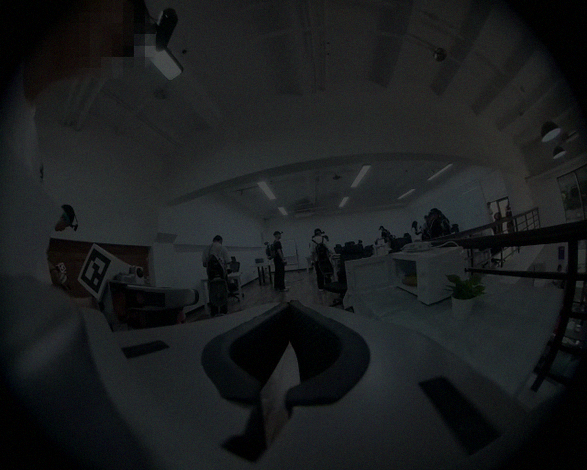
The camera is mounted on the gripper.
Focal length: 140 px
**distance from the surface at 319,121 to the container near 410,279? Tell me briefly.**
Close to 2.07 m.

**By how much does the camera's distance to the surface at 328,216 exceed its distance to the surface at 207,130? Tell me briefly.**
Something like 3.81 m.

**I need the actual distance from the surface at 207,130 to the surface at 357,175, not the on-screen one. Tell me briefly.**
3.67 m

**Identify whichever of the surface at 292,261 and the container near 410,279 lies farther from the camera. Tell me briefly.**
The surface at 292,261 is farther.

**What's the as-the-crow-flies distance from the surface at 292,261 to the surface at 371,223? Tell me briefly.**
Around 3.70 m.

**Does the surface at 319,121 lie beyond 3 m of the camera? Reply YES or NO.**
NO

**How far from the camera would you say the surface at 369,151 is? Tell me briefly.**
The surface at 369,151 sits about 1.46 m away.

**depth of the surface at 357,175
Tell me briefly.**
I'd estimate 3.50 m.

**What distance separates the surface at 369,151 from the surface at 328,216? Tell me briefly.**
About 4.29 m apart.

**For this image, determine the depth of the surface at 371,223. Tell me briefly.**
Approximately 5.42 m.

